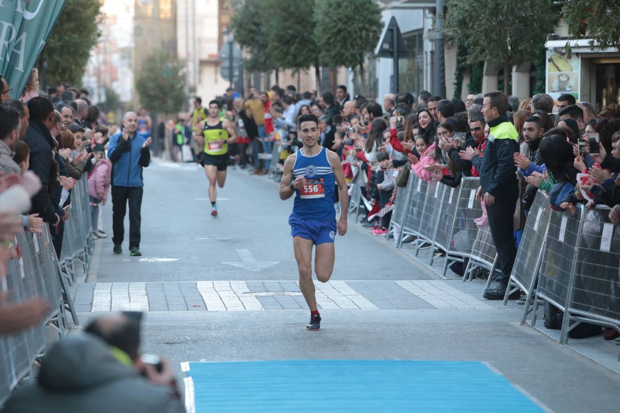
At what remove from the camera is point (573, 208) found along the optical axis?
8.49 m

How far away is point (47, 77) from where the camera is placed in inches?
1351

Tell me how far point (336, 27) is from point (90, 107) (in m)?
12.3

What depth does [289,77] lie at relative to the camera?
5772 centimetres

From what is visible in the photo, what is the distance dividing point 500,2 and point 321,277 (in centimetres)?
765

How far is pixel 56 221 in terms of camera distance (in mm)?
8391

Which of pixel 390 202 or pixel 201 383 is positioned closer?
pixel 201 383

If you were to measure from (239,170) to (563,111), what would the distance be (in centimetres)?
2267

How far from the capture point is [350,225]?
18.1m

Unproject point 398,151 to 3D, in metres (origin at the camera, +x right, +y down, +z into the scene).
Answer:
(1.33, -0.82, 15.90)

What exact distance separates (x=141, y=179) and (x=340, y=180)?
5.42m

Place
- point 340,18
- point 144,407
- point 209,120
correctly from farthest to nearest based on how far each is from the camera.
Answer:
point 340,18
point 209,120
point 144,407

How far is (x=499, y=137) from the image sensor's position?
1081 centimetres

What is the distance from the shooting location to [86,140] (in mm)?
14477

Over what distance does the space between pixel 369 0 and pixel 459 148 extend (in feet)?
54.9

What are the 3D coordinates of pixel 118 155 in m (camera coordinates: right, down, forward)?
(-2.51, -0.66, 13.90)

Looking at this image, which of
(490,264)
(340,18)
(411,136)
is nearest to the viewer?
(490,264)

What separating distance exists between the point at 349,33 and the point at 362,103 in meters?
7.57

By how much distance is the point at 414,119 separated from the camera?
1512 centimetres

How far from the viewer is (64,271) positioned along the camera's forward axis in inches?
461

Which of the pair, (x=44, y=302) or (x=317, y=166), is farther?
(x=317, y=166)

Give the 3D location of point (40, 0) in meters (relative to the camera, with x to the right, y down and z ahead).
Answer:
(-2.55, -1.95, 10.03)

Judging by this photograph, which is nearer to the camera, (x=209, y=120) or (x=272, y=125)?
(x=209, y=120)
